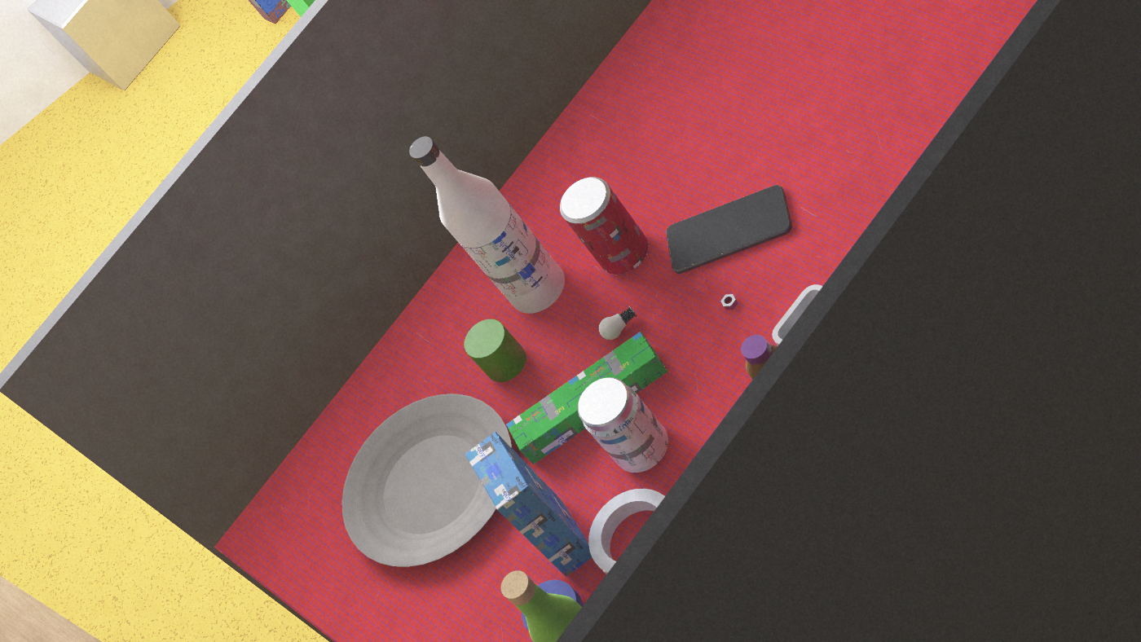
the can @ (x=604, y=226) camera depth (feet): 7.6
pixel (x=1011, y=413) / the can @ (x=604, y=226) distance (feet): 1.9
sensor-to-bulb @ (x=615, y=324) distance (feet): 7.6
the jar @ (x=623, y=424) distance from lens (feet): 7.1
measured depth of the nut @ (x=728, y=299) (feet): 7.5
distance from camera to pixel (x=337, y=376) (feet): 9.0
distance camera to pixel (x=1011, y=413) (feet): 6.4
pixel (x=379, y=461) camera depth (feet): 7.8
